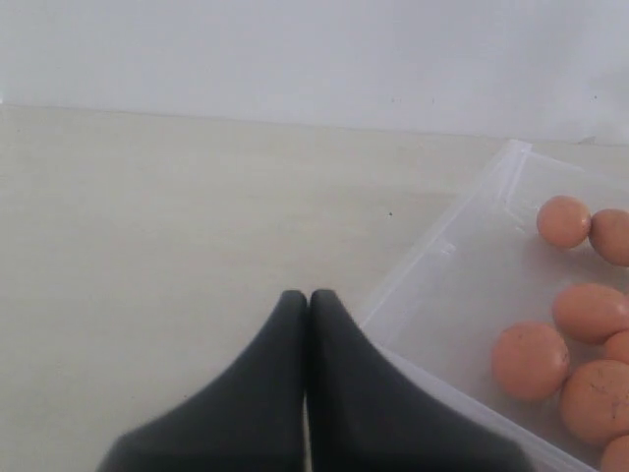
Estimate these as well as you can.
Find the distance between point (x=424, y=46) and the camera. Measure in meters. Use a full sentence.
The camera sees point (x=424, y=46) at a depth of 0.595 m.
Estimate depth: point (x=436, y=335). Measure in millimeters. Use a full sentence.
Point (x=436, y=335) lies at roughly 353 mm from the camera.
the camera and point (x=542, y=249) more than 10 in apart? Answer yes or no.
Yes.
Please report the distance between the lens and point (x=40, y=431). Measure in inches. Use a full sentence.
Along the camera's viewing axis, point (x=40, y=431) is 11.0 in out.
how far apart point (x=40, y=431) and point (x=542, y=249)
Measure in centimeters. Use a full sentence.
Going straight from point (x=40, y=431) to point (x=542, y=249) covers 41.3 cm.
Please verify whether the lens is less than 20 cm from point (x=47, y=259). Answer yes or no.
No.
